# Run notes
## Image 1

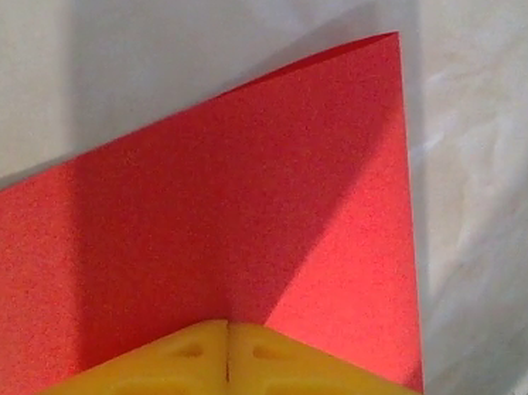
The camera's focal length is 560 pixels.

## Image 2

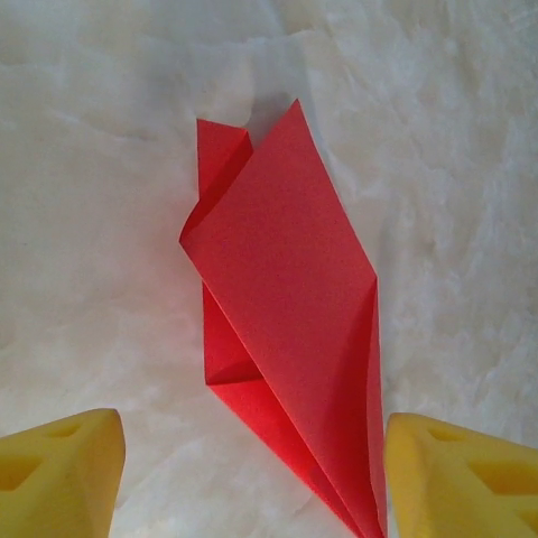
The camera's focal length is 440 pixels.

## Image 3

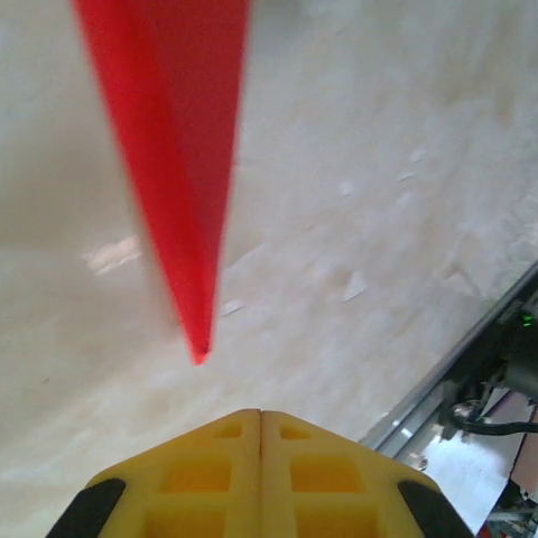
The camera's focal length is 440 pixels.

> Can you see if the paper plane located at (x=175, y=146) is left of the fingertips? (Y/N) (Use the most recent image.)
Y
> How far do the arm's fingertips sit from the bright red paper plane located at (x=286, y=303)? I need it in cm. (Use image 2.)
About 7.7 centimetres straight-line.
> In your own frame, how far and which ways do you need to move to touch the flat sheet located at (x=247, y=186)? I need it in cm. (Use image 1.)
That's 0.3 centimetres right, 2.9 centimetres up and 0.5 centimetres forward.
